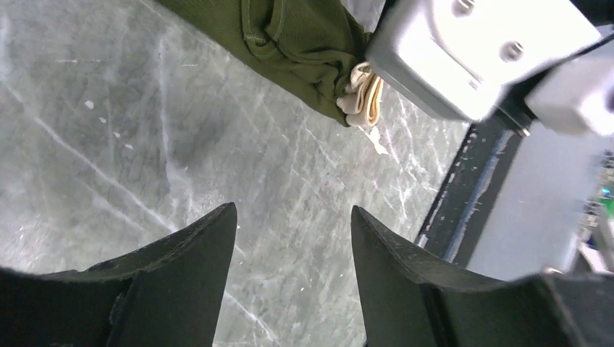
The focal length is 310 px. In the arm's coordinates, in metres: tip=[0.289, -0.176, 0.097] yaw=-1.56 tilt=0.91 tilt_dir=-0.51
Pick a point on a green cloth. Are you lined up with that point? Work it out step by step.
Green cloth: pixel (297, 39)
Where the gripper would land if it went straight down: (231, 184)
Error right in the picture ≈ 0.040 m
Error up in the picture ≈ 0.101 m
Picture right, in the arm's axes = (cos(yaw), sin(yaw)) = (cos(-1.56), sin(-1.56)) = (0.011, -1.000)
Picture up, in the arm's axes = (-sin(yaw), cos(yaw)) = (1.000, 0.011)
Move = error right * picture right + error up * picture up = 0.040 * (0.011, -1.000) + 0.101 * (1.000, 0.011) = (0.101, -0.039) m
New position = tip + move = (0.289, -0.176) + (0.101, -0.039) = (0.390, -0.215) m
Distance to move = sqrt(0.101^2 + (-0.039)^2) = 0.108 m
Lined up (within 0.02 m)? 0.108 >= 0.02, so no
